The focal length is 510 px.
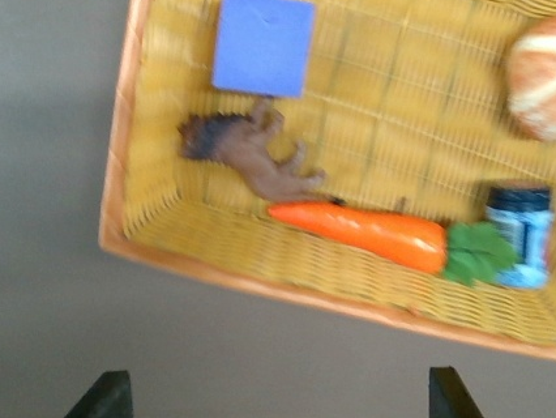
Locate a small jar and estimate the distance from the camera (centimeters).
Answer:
(522,231), 37.0 centimeters

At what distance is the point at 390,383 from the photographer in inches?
17.88

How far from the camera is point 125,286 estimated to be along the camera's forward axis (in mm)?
440

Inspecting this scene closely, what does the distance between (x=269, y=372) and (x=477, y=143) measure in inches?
10.50

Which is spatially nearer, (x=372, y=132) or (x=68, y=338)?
(x=372, y=132)

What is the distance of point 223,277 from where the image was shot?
1.197 feet

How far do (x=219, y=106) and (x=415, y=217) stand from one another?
0.584 ft

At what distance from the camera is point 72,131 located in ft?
1.348

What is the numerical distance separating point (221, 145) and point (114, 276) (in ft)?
0.504

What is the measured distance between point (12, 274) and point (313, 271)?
0.255 meters

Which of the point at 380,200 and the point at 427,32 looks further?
the point at 380,200

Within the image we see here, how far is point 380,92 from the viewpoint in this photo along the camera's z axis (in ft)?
1.284

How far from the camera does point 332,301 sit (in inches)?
14.67

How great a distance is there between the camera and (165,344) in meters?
0.450

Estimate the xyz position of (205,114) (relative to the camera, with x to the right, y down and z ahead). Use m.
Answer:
(-0.056, -0.074, 0.399)

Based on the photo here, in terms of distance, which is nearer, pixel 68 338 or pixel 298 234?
pixel 298 234

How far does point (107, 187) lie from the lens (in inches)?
13.89

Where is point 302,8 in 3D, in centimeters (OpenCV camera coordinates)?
(1.6, -12.9, 32.1)
